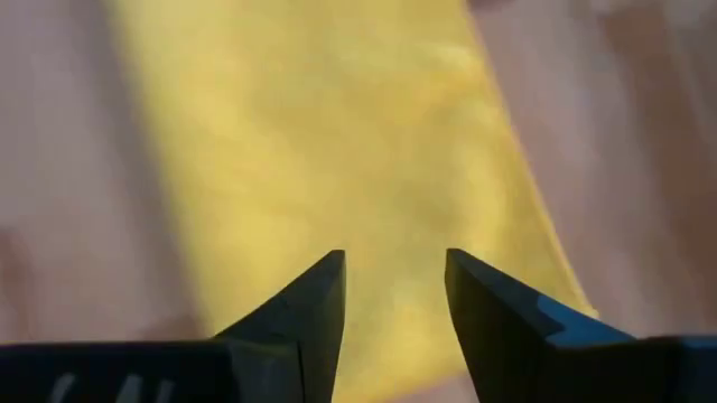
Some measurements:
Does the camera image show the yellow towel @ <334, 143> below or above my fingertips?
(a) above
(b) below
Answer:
a
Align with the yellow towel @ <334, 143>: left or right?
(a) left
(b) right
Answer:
a
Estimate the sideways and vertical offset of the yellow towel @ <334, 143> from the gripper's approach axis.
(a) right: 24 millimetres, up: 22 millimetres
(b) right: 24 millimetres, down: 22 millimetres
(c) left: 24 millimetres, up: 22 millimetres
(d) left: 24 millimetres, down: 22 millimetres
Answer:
c
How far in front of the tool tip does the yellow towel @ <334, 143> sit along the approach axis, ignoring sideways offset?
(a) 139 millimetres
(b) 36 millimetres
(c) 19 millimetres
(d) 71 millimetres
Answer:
d
